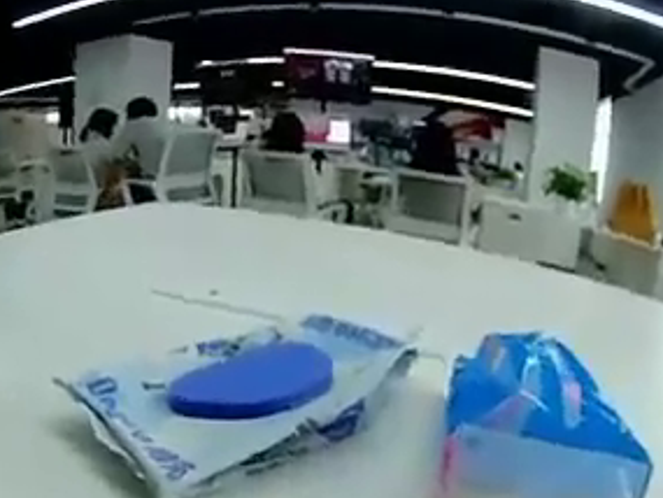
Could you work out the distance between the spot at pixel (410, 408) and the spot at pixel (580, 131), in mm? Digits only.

4294

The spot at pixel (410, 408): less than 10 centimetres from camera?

nope

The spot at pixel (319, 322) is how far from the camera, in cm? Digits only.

37.1

